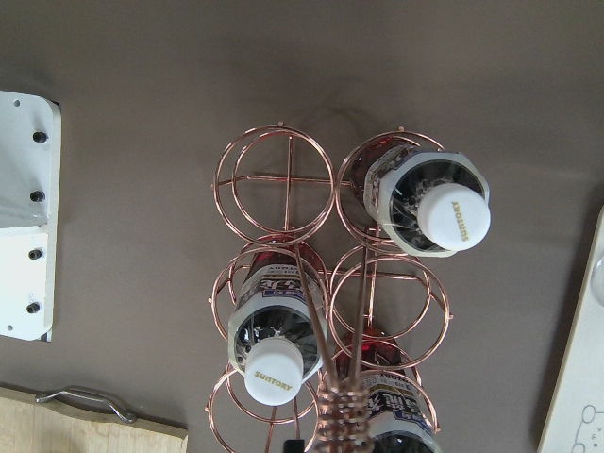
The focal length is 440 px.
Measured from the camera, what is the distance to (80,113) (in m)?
0.440

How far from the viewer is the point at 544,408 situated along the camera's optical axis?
43.3 cm

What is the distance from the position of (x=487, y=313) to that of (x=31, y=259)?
0.467m

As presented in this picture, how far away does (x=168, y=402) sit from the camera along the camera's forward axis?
48.2cm

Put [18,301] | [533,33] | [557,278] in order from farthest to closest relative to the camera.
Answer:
[18,301], [557,278], [533,33]

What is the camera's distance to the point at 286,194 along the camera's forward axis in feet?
1.406

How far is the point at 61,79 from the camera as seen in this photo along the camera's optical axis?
0.437 metres

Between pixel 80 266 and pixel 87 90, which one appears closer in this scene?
pixel 87 90

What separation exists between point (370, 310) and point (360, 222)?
0.088 metres

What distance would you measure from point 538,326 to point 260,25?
1.267 ft

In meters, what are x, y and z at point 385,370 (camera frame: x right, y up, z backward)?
(0.061, -0.104, -0.323)

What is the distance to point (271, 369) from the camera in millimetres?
222

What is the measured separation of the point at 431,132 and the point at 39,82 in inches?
15.35

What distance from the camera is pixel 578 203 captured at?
1.305 ft

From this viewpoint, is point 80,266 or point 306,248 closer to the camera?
point 306,248

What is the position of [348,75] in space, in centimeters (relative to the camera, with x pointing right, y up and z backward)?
(4.3, 14.2, -40.4)

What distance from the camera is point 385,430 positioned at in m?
0.267

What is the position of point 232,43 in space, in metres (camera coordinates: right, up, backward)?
(-0.065, 0.174, -0.411)

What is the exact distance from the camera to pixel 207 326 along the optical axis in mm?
462

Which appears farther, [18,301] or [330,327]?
[18,301]

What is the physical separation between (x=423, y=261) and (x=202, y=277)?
223 mm

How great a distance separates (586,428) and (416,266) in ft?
0.765

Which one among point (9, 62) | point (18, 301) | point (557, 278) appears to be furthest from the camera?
point (18, 301)
